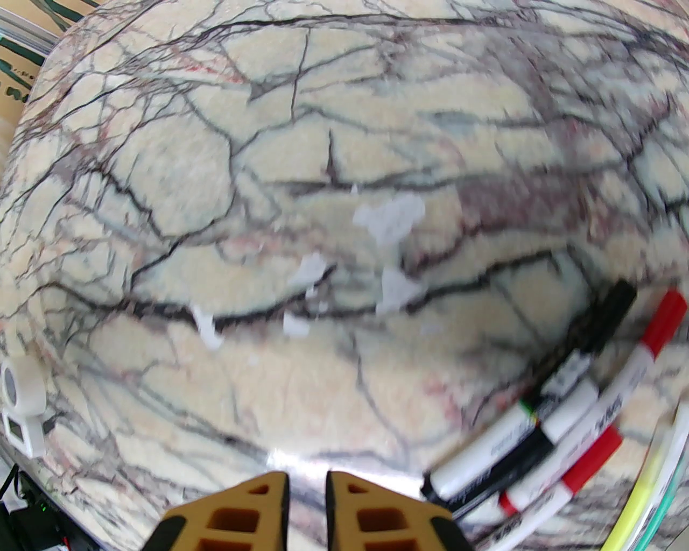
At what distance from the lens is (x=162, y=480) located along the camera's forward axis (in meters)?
0.22

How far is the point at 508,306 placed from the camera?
0.495 feet

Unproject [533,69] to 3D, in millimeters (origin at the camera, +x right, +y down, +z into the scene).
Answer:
(128, -121, 149)

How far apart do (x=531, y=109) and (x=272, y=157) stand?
0.15 m

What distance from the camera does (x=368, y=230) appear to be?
0.587 ft

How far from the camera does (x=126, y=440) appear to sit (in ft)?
0.76

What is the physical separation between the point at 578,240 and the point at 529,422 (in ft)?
0.30

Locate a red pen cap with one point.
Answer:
[662, 317]

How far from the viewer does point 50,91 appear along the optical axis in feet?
1.16

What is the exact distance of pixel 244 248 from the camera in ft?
0.67

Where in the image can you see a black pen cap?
(617,303)

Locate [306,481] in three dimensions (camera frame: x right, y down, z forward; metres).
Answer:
(-0.003, 0.113, 0.179)

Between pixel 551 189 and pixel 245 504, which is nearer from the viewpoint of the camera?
pixel 245 504

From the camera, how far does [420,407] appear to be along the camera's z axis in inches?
6.38

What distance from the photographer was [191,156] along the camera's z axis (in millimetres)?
226

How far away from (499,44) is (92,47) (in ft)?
1.51

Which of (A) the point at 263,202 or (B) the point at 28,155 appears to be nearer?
(A) the point at 263,202

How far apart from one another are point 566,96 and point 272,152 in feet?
0.59

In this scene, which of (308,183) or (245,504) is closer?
(245,504)
